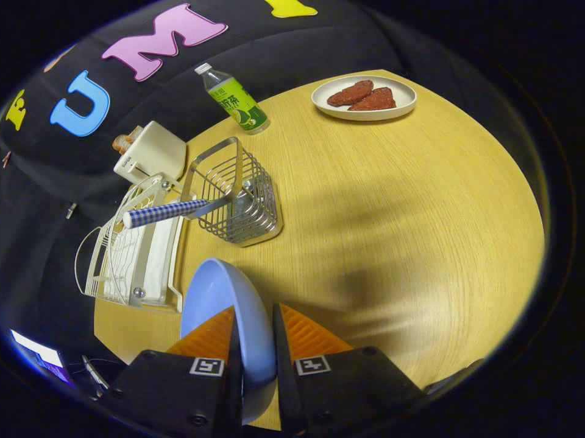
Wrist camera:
Give me the depth of the spot at pixel x=124, y=145. Give it in cm. Just the number.

33.0

Give me the depth of the spot at pixel x=338, y=213. Give it in cm. Just the number.

20.8

Give me the depth of the spot at pixel x=192, y=270. Give it in cm. Just the number.

26.1

Give me the depth of the spot at pixel x=162, y=285. Give it in cm. Just the number.

23.5

Give me the depth of the spot at pixel x=400, y=297. Give it in cm. Just the number.

13.8

Give me the depth of the spot at pixel x=99, y=173. Give it in cm. Just the number.

54.2

